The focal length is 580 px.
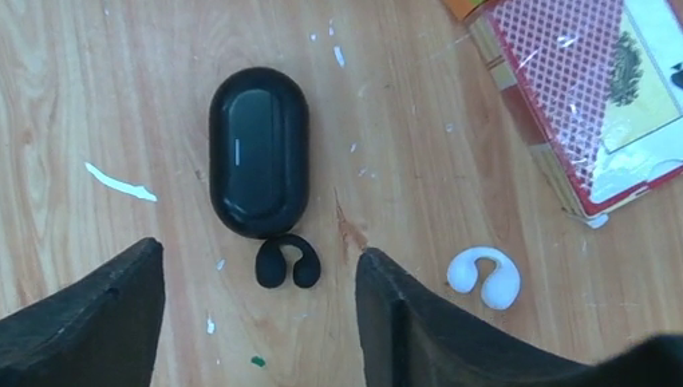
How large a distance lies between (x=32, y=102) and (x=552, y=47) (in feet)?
0.691

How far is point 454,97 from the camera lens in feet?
0.797

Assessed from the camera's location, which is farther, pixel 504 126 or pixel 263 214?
pixel 504 126

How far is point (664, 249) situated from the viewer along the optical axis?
25.0 centimetres

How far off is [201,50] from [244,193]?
67 mm

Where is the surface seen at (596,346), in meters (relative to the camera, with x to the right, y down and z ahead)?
(0.105, 0.063, 0.250)

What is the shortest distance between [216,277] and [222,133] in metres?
0.064

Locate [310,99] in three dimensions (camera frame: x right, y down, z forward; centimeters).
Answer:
(-1.4, -3.9, 23.9)

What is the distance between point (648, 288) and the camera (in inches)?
9.86

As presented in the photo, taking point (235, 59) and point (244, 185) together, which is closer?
point (244, 185)

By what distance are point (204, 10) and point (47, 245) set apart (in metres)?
0.120

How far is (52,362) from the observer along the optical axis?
7.7 centimetres

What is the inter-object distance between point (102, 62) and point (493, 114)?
16.5 centimetres

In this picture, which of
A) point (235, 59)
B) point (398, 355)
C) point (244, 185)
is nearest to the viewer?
point (398, 355)

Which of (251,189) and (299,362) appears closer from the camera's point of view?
(251,189)

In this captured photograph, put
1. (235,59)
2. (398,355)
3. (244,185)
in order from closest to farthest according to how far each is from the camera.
(398,355)
(244,185)
(235,59)

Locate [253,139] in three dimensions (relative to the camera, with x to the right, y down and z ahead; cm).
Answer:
(-3.3, -2.0, 21.4)

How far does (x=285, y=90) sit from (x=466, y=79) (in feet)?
0.253

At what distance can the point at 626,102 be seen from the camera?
22.6cm

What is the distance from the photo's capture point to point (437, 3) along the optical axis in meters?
0.241

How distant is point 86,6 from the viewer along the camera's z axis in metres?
0.232

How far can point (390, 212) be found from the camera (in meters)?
0.243

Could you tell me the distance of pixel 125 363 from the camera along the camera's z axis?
0.110 meters
